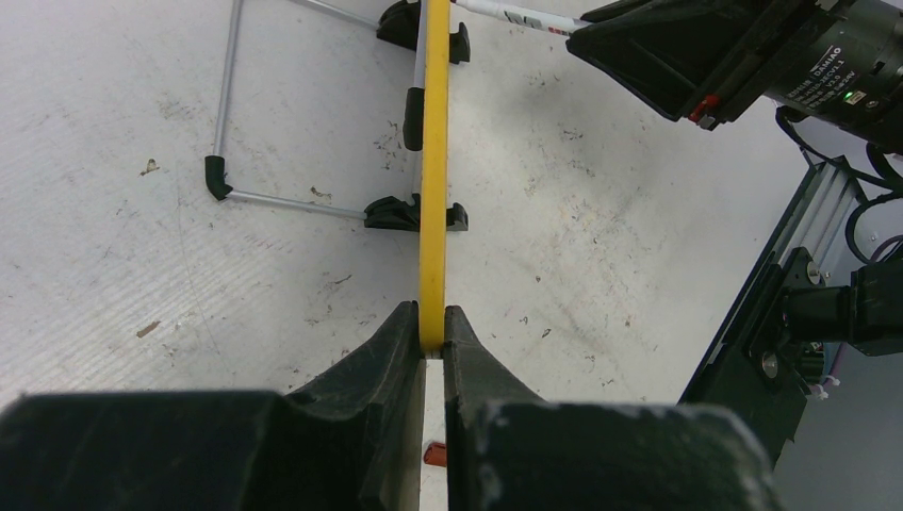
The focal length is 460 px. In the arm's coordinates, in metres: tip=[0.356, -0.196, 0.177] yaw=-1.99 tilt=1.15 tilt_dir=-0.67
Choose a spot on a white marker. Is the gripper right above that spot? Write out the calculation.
White marker: pixel (562, 26)
Where the gripper would land: (317, 332)
Error right in the picture ≈ 0.110 m
Error up in the picture ≈ 0.183 m
Picture right, in the arm's axes = (cos(yaw), sin(yaw)) = (cos(-1.99), sin(-1.99)) = (-0.407, -0.913)
Picture up, in the arm's axes = (-sin(yaw), cos(yaw)) = (0.913, -0.407)
Move = error right × picture right + error up × picture up = 0.110 × (-0.407, -0.913) + 0.183 × (0.913, -0.407) = (0.122, -0.175) m
New position = tip + move = (0.356, -0.196) + (0.122, -0.175) = (0.478, -0.371) m
Length of the move = √(0.122² + (-0.175)²) = 0.213 m
Lined up (within 0.02 m)? 0.213 ≥ 0.02, so no
